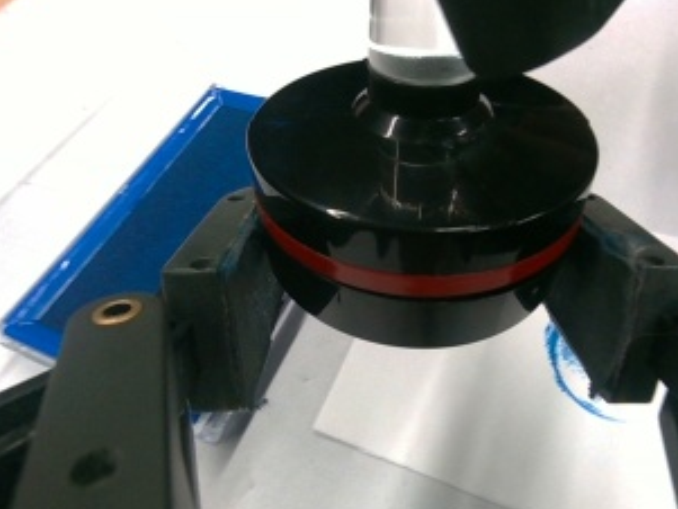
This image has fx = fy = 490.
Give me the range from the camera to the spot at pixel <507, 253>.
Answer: About 5.9 cm from the camera.
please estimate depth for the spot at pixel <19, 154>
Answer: Roughly 26.1 cm from the viewpoint.
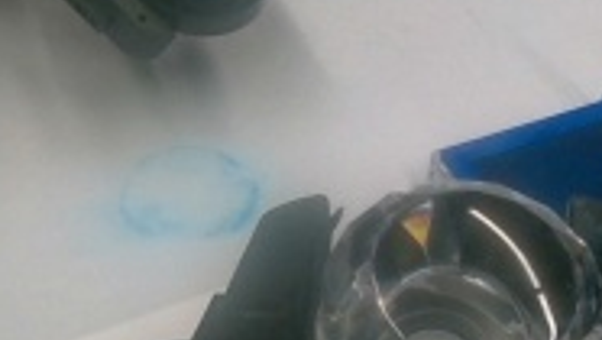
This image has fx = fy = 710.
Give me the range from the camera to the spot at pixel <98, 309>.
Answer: About 22.7 cm from the camera.
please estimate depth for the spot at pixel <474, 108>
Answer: Roughly 29.3 cm from the viewpoint.
